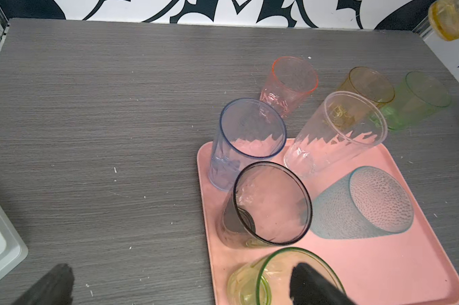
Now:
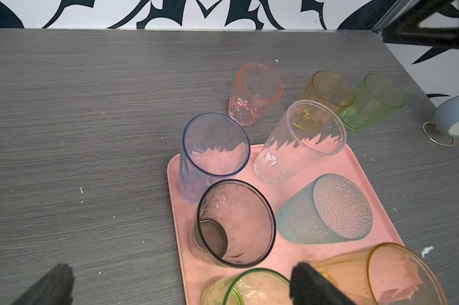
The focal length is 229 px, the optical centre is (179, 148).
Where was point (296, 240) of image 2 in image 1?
[326, 234]
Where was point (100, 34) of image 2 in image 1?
[135, 27]
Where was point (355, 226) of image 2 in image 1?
[394, 221]
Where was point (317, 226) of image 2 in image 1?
[353, 217]
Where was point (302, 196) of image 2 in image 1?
[337, 187]
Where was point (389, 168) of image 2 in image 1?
[429, 172]
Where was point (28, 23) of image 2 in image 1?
[69, 15]
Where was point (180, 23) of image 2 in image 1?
[212, 19]
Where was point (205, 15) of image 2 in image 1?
[238, 11]
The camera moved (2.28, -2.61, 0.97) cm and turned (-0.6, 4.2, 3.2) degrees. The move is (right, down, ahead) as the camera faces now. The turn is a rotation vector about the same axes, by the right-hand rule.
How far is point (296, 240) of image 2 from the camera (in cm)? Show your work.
In image 1: (326, 234)
Lens distortion: small, but non-square pixels can throw off triangulation
Estimated depth ≈ 34.9 cm
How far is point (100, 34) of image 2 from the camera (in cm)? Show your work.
In image 1: (135, 27)
Lens distortion: small, but non-square pixels can throw off triangulation
Estimated depth ≈ 53.7 cm
